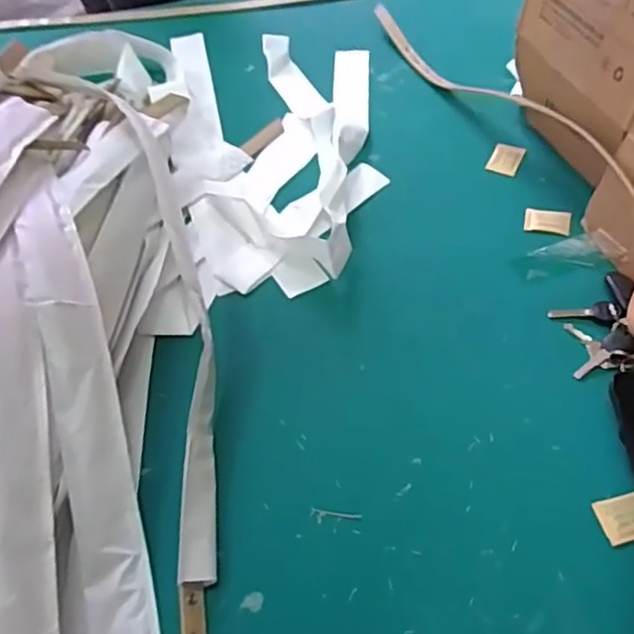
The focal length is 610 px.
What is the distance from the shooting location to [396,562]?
44.5 cm

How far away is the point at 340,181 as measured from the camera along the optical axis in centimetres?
69.5

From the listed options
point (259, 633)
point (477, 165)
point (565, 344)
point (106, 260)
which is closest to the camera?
point (259, 633)

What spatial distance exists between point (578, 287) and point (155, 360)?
0.42 metres

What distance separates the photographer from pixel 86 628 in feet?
1.46

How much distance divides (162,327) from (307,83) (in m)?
0.44

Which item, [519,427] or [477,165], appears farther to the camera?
[477,165]

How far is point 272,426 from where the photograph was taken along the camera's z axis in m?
0.54

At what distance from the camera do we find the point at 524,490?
461mm

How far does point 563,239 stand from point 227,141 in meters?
0.43

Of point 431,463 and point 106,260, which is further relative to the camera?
point 106,260

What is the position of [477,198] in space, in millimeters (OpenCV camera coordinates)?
(190, -134, 699)

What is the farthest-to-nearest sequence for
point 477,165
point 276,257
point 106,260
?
point 477,165 → point 276,257 → point 106,260

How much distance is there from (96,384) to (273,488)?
0.16m

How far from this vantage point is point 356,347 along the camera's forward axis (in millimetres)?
589

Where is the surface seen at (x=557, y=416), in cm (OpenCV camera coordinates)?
(21.0, 8.6, 49.9)

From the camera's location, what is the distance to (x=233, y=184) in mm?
753

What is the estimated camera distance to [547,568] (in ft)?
1.38

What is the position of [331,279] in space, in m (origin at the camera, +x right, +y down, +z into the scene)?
(0.021, -0.036, 0.642)

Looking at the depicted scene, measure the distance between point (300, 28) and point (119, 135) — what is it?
39.4cm

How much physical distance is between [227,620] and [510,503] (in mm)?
229

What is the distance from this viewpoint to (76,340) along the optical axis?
0.53 metres

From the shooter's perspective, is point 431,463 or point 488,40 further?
point 488,40
